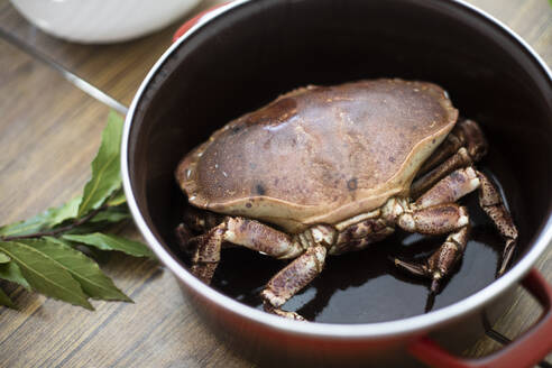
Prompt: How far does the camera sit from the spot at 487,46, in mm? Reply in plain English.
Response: 490 millimetres from the camera.

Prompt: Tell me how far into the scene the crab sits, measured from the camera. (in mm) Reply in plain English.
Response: Its depth is about 487 millimetres.

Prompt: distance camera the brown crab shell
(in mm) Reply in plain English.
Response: That's 490 millimetres.

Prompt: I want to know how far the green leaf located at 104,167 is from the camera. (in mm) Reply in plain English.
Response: Roughly 510 millimetres from the viewpoint.

